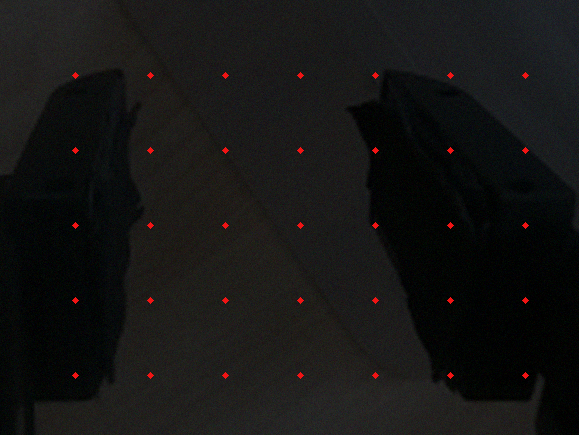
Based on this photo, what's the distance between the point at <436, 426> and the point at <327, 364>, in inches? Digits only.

1.6

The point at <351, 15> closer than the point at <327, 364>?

yes

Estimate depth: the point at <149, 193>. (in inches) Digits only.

8.7

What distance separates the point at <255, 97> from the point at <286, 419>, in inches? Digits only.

3.7

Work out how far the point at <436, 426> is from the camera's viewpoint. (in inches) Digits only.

9.6

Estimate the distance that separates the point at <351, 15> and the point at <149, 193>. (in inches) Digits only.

3.9

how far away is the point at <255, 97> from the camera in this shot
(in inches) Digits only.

8.0

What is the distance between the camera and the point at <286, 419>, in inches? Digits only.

8.8

